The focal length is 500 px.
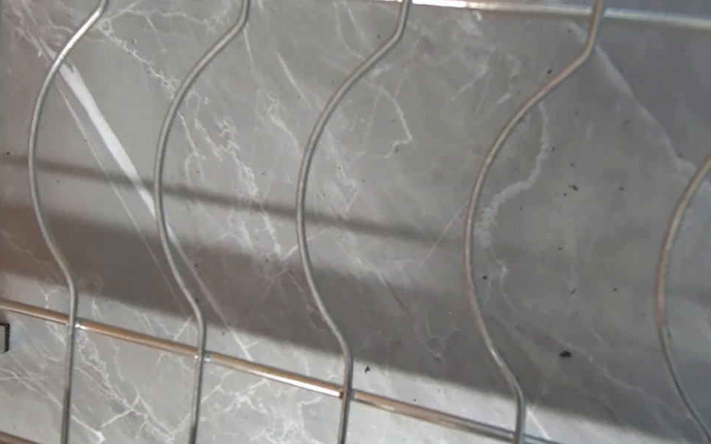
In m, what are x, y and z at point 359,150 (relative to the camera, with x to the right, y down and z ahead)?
(0.002, -0.020, 0.158)

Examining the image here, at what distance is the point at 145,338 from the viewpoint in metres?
0.18

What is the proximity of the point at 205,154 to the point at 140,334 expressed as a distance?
64 millimetres

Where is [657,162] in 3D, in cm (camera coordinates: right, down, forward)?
(8.2, -1.5, 13.1)

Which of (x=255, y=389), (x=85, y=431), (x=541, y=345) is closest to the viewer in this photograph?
(x=541, y=345)

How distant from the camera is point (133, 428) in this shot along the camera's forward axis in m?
0.18

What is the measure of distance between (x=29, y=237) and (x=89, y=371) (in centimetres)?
5.2

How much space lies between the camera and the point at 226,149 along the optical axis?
0.564ft

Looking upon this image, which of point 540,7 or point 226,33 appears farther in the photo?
point 226,33

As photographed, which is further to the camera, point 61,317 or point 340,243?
point 61,317

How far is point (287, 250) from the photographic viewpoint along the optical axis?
0.17m

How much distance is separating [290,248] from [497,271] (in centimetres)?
6.6

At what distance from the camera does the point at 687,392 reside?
0.417 ft

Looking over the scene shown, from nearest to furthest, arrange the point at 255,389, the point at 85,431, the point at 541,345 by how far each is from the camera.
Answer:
the point at 541,345 → the point at 255,389 → the point at 85,431

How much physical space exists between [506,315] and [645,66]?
74mm

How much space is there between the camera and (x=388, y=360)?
0.15m

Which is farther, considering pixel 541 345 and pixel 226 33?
pixel 226 33

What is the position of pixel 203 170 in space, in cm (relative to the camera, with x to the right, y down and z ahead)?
(-5.0, -1.5, 17.4)

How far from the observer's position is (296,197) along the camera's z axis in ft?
0.54

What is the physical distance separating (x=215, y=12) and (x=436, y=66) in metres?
0.07

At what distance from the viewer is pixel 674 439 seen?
0.419ft

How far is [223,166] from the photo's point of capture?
17.2cm

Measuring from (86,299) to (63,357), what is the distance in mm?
23
